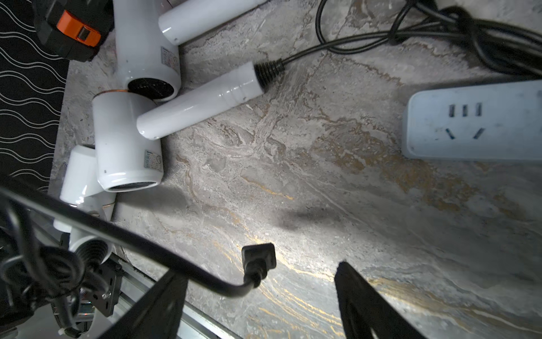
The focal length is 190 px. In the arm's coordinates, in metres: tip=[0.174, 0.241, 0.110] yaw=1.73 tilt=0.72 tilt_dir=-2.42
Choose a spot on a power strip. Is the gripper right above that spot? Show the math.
Power strip: pixel (475, 123)
Where the gripper would land: (307, 235)
Offset right in the picture ~ 0.116 m
Offset up in the picture ~ 0.082 m
Picture right, in the arm's axes = (cos(yaw), sin(yaw)) = (cos(1.73), sin(1.73)) = (-0.159, 0.987)
Picture up, in the arm's axes = (-sin(yaw), cos(yaw)) = (-0.987, -0.159)
Move = offset right * picture right + offset up * picture up = 0.116 * (-0.159, 0.987) + 0.082 * (-0.987, -0.159) = (-0.099, 0.101) m
New position = tip + move = (0.174, 0.241) + (-0.099, 0.101) = (0.075, 0.342) m
Distance to move = sqrt((-0.099)**2 + 0.101**2) = 0.141 m
Lined up (within 0.02 m)? 0.141 >= 0.02, so no
